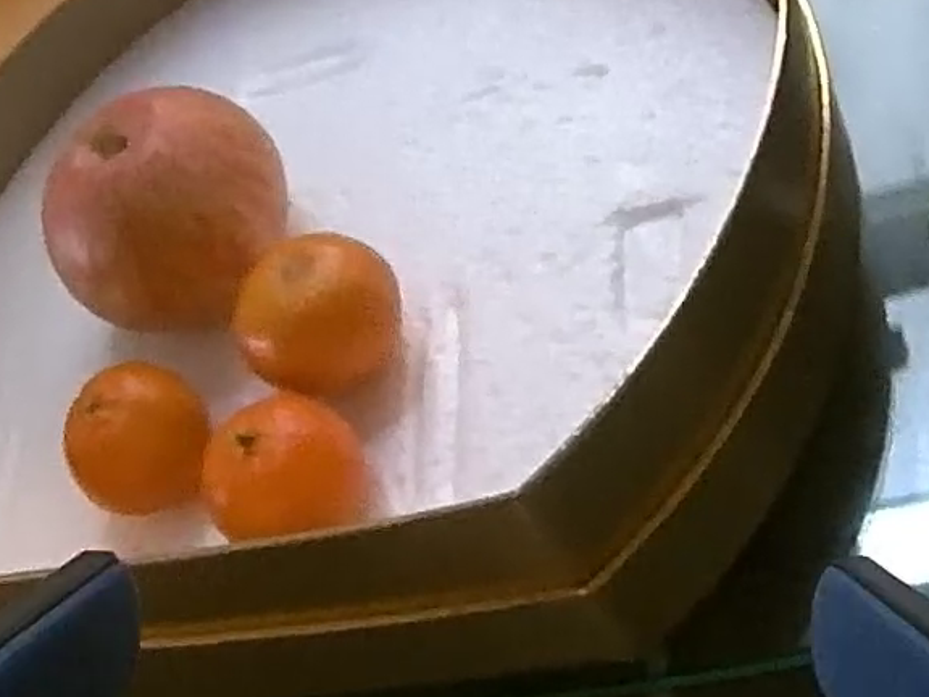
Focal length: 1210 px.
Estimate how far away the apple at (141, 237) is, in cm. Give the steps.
Real span ≈ 7.9 cm
Endpoints: (95, 314), (228, 98)
Span in pixels = √((228 - 95)² + (314 - 98)²) = 254 px
Distance = focal length × real span / span in pixels = 1210 × 7.9 / 254 = 37.6 cm
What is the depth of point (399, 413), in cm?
33.2
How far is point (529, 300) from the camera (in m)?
0.335
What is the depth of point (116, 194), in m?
0.347
